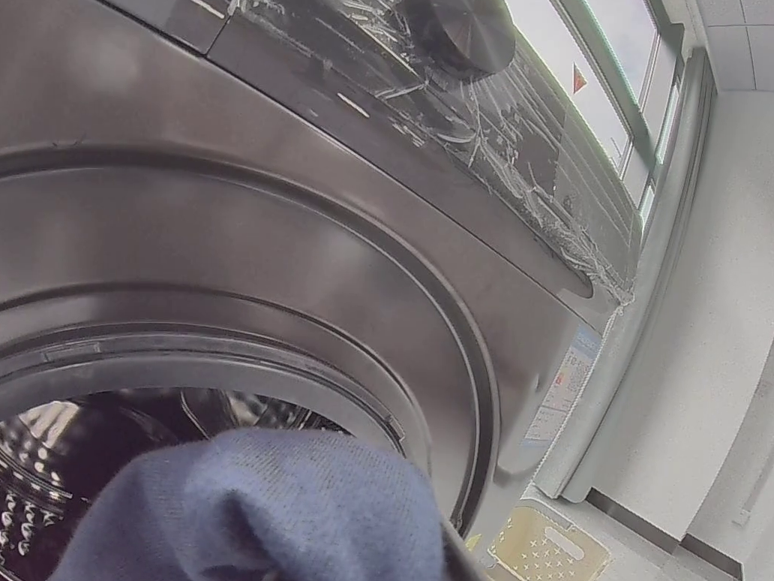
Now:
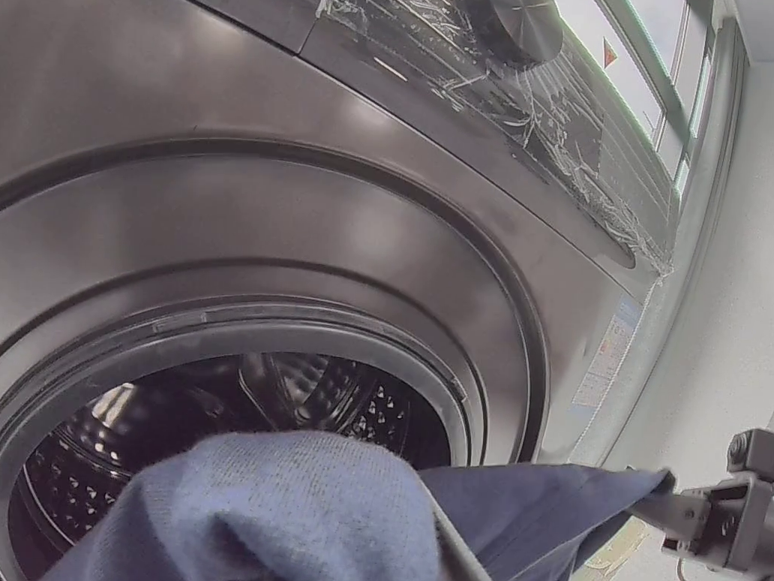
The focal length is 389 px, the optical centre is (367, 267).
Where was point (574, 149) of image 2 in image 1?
[526, 170]
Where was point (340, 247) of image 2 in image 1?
[257, 272]
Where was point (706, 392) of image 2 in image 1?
[670, 414]
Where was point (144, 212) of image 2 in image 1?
[35, 227]
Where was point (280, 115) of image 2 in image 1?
[184, 123]
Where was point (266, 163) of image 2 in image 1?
[168, 177]
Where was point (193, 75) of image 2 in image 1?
[88, 78]
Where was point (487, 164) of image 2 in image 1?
[426, 183]
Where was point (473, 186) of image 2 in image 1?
[410, 208]
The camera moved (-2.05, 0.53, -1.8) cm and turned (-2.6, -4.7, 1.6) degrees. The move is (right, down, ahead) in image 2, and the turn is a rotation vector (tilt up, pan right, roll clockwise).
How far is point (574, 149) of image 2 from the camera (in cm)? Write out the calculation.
Match in image 1: (526, 170)
Lens distortion: too large to triangulate
Depth ~ 20.9 cm
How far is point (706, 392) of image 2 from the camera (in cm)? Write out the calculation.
Match in image 1: (670, 414)
Lens distortion: too large to triangulate
Depth ~ 159.9 cm
